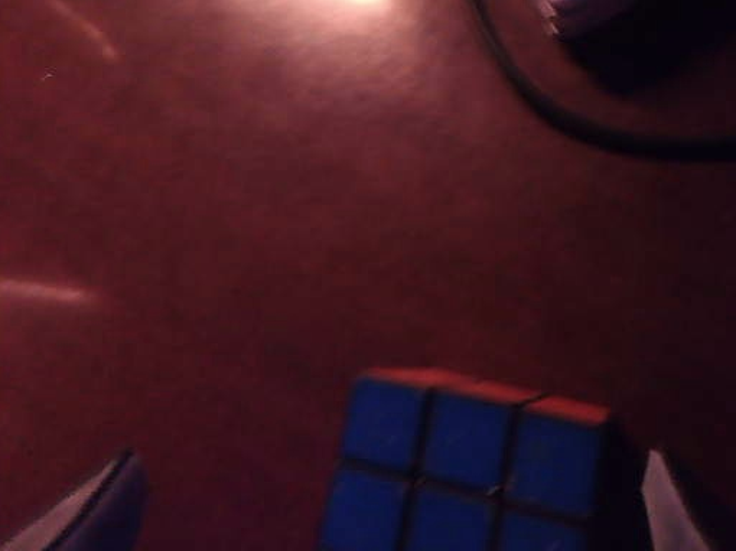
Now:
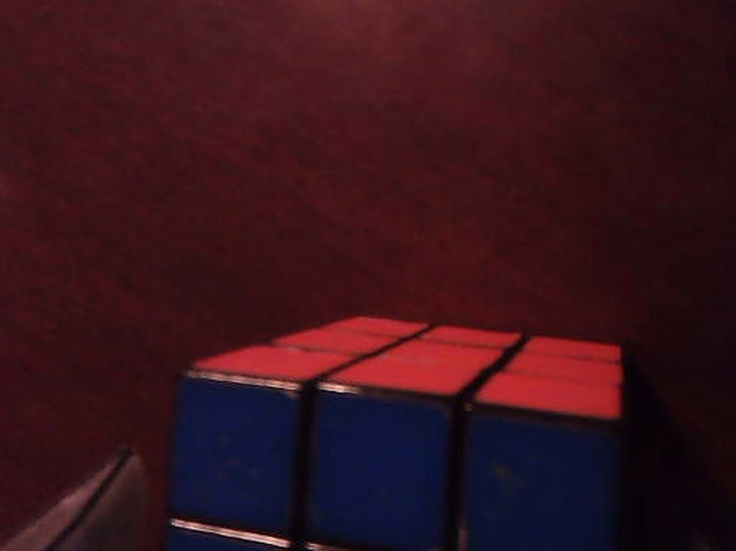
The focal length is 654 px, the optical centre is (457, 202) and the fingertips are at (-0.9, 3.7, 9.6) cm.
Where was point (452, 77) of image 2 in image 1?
[458, 217]
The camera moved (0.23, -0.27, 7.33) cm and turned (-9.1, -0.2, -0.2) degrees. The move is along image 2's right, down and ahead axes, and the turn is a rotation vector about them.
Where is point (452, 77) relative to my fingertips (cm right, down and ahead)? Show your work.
Match in image 1: (458, 217)
Lens distortion: small
Corrected for the turn = (458, 217) rotated by (9.1, 0.2, 0.2) degrees = (460, 113)
Parallax in y = 113 - 77 = 36 px
Pixels from centre = 113 - 202 = -89 px
Depth = (focal length · move down - pixels from centre · move ahead) / parallax = (654 · (-0.27) - (-89) · 7.33) / 36 = (-176.58 - (-652.37)) / 36 = 475.79 / 36 = 13.2 cm
Right of the camera = (x - centre x) · depth / focal length = (452 - 457) · 13.2 / 654 = -0.1 cm
Down from the camera = (y - centre y) · depth / focal length = (77 - 202) · 13.2 / 654 = -2.5 cm
Offset = (right, down, depth) - fingertips = (-0.1, -2.5, 13.2) - (-0.9, 3.7, 9.6) = (0.8, -6.2, 3.6) cm
Between the fingers? no
